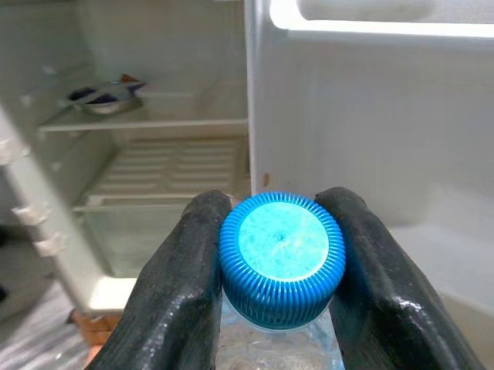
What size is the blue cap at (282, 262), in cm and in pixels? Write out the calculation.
Physical size ≈ 3.3 cm
Edges: (282, 193), (282, 329)
Size in the image = 329 - 193 = 136 px
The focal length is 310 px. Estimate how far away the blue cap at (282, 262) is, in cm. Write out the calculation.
Depth = focal length · physical size / size in the image = 310 · 3.3 / 136 = 7.5 cm
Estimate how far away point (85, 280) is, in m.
0.710
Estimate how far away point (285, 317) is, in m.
0.068
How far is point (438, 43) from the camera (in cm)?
19.5
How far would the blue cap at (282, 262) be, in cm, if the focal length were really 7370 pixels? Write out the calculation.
Depth = focal length · physical size / size in the image = 7370 · 3.3 / 136 = 178.8 cm
